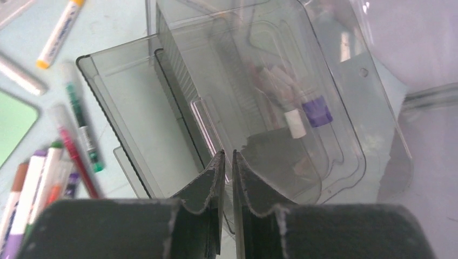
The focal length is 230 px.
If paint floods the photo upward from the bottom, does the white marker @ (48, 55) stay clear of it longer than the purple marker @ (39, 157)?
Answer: yes
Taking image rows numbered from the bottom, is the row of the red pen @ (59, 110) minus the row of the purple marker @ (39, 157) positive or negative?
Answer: positive
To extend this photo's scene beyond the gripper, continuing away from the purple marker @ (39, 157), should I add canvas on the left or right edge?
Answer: right
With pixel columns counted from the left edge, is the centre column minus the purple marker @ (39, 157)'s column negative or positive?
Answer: positive
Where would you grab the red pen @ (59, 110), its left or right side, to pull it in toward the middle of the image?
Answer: right
